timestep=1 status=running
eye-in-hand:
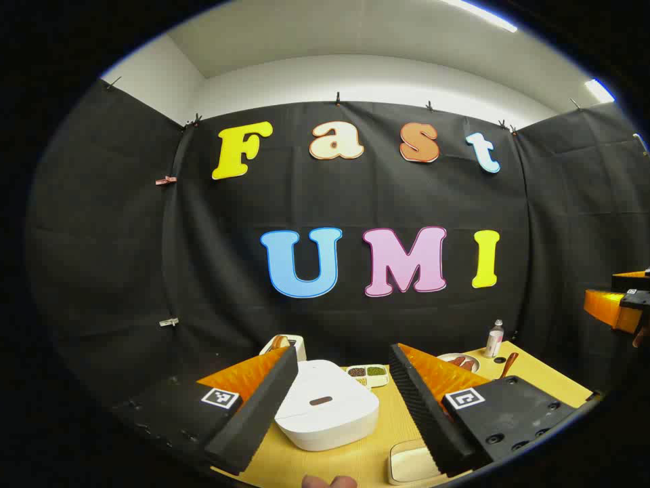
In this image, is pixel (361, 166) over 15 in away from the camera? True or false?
true
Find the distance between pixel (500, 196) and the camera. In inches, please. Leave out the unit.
31.4
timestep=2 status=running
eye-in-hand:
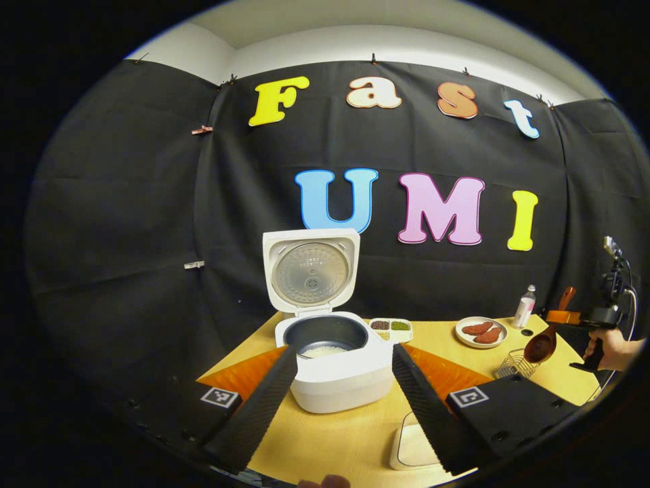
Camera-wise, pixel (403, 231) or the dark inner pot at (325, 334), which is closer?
dark inner pot at (325, 334)
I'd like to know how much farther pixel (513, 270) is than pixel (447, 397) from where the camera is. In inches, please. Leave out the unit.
24.3
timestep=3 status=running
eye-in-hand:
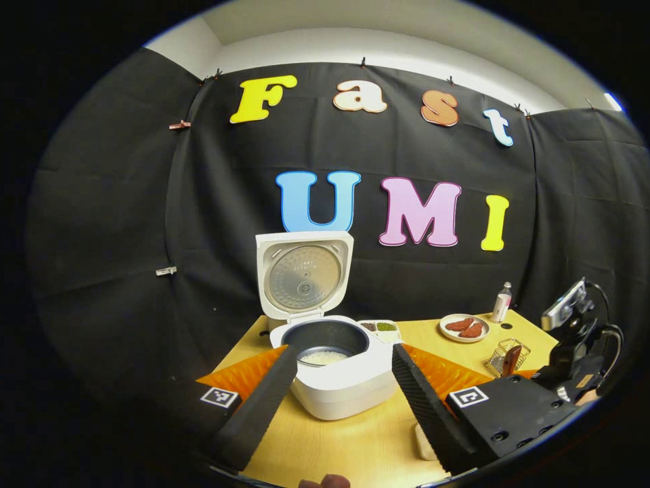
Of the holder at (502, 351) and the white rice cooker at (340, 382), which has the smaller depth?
white rice cooker
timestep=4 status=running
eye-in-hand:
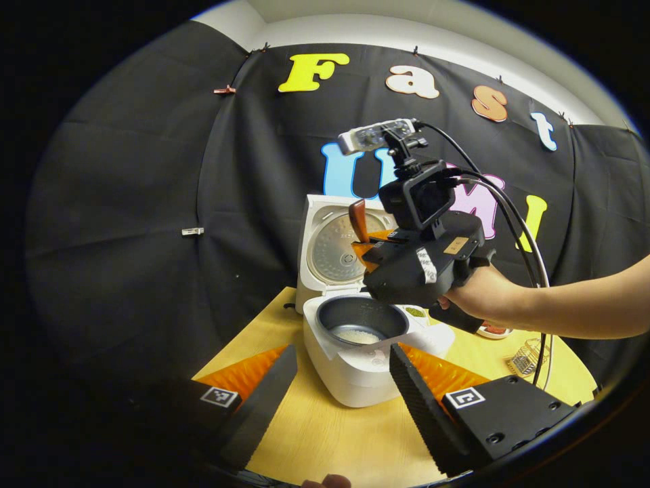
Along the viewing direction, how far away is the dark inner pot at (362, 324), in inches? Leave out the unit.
21.1
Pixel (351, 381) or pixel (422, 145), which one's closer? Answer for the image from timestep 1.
pixel (351, 381)
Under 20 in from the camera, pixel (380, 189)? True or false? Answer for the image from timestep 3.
false
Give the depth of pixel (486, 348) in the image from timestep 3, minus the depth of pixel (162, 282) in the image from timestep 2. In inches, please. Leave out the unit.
-8.8
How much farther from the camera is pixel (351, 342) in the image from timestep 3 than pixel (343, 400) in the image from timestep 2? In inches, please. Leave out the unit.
7.9
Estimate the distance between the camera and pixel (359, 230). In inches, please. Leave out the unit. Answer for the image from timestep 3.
32.4
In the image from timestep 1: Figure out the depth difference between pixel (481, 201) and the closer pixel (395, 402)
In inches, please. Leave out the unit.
12.9
